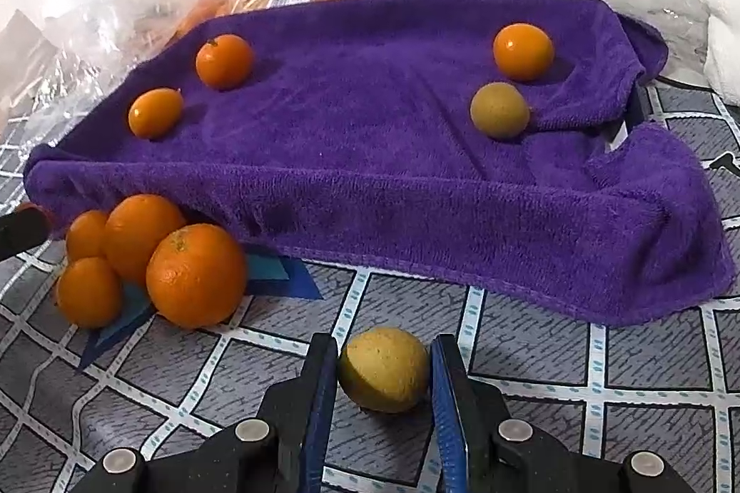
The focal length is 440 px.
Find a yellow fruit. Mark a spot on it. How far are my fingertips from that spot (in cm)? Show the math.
Where the fingertips would meet: at (386, 356), depth ≈ 12.9 cm
Yellow fruit: at (383, 369), depth ≈ 11.0 cm
Forward = object depth - fingertip depth = 11.0 - 12.9 = -1.9 cm
Right of the fingertips ≈ -0.1 cm
Down from the fingertips ≈ -0.2 cm
Total distance = sqrt(forward^2 + right^2 + down^2) = sqrt((-1.9)^2 + (-0.1)^2 + (-0.2)^2) = 1.9 cm
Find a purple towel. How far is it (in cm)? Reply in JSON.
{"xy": [374, 149], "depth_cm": 20.8}
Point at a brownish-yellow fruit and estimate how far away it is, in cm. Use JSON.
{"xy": [499, 110], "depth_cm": 18.3}
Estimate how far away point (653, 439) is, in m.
0.098
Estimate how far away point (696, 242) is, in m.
0.115
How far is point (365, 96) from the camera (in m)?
0.245
